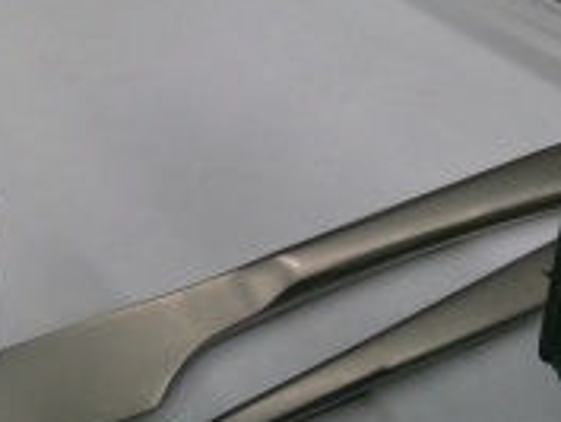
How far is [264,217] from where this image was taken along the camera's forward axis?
0.150 m

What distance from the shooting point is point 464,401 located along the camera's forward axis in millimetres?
130

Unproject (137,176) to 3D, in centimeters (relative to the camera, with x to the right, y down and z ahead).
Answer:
(-3.3, -0.8, 15.4)

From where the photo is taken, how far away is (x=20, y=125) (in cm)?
16.1

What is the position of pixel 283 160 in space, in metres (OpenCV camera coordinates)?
(0.000, -0.012, 0.160)

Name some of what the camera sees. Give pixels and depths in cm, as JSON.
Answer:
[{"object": "knife", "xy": [353, 261], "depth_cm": 14.2}]

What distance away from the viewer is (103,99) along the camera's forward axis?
6.57 inches

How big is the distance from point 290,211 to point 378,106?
3.9 cm

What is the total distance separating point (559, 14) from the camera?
0.645 ft

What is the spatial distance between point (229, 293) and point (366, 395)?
3.2 centimetres

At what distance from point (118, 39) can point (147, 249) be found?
2.65 inches

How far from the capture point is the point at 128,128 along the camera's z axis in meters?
0.162

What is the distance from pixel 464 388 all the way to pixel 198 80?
0.310 ft

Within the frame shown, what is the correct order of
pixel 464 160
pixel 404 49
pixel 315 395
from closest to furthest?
pixel 315 395
pixel 464 160
pixel 404 49

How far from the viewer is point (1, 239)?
0.142m

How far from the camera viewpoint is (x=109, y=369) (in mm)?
127

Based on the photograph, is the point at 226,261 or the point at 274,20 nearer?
the point at 226,261

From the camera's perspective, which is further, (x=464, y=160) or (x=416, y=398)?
(x=464, y=160)
